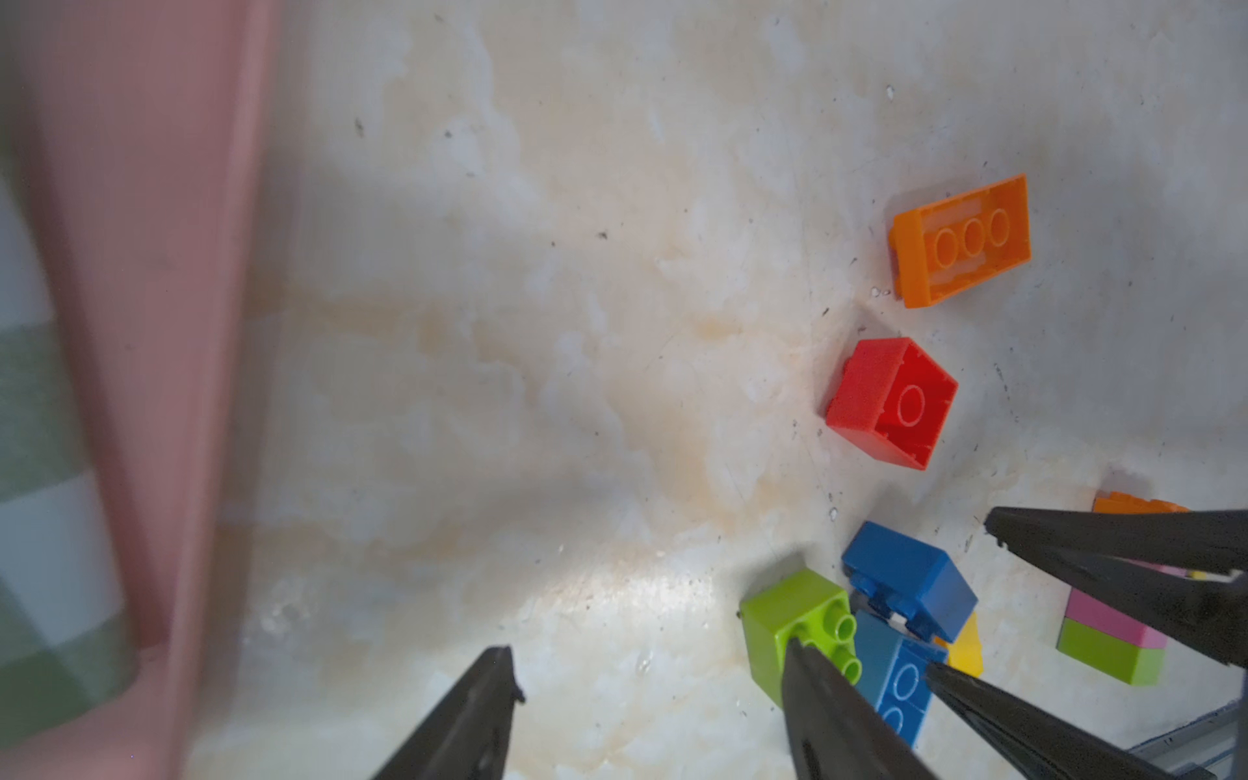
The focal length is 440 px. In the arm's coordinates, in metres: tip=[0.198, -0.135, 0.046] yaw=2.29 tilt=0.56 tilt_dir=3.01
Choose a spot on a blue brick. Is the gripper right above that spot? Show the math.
Blue brick: at (903, 572)
Where the gripper would land: (586, 584)
Offset right in the picture ≈ 0.107 m
Offset up in the picture ≈ -0.007 m (as if seen from straight overhead; perspective puts the point's pixel above the landing spot)
Picture right, in the arm's axes = (cos(yaw), sin(yaw)) = (cos(2.29), sin(2.29)) = (-0.659, 0.752)
Picture up, in the arm's axes = (-sin(yaw), cos(yaw)) = (-0.752, -0.659)
Move = offset right × picture right + offset up × picture up = 0.107 × (-0.659, 0.752) + (-0.007) × (-0.752, -0.659) = (-0.065, 0.085) m
New position = tip + move = (0.198, -0.135) + (-0.065, 0.085) = (0.133, -0.050) m
Length of the move = √((-0.065)² + 0.085²) = 0.107 m
Lined up (within 0.02 m)? 0.107 ≥ 0.02, so no
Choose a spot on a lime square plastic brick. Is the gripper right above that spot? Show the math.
Lime square plastic brick: at (799, 608)
Where the gripper would land: (586, 584)
Offset right in the picture ≈ 0.068 m
Offset up in the picture ≈ -0.014 m
Picture right, in the arm's axes = (cos(yaw), sin(yaw)) = (cos(2.29), sin(2.29)) = (-0.659, 0.752)
Picture up, in the arm's axes = (-sin(yaw), cos(yaw)) = (-0.752, -0.659)
Move = offset right × picture right + offset up × picture up = 0.068 × (-0.659, 0.752) + (-0.014) × (-0.752, -0.659) = (-0.034, 0.060) m
New position = tip + move = (0.198, -0.135) + (-0.034, 0.060) = (0.164, -0.075) m
Length of the move = √((-0.034)² + 0.060²) = 0.069 m
Lined up (within 0.02 m)? 0.069 ≥ 0.02, so no
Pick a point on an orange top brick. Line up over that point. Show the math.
Orange top brick: at (959, 239)
Where the gripper would land: (586, 584)
Offset right in the picture ≈ 0.136 m
Offset up in the picture ≈ 0.102 m
Picture right, in the arm's axes = (cos(yaw), sin(yaw)) = (cos(2.29), sin(2.29)) = (-0.659, 0.752)
Picture up, in the arm's axes = (-sin(yaw), cos(yaw)) = (-0.752, -0.659)
Move = offset right × picture right + offset up × picture up = 0.136 × (-0.659, 0.752) + 0.102 × (-0.752, -0.659) = (-0.166, 0.035) m
New position = tip + move = (0.198, -0.135) + (-0.166, 0.035) = (0.032, -0.100) m
Length of the move = √((-0.166)² + 0.035²) = 0.170 m
Already lined up (within 0.02 m)? 0.170 ≥ 0.02, so no
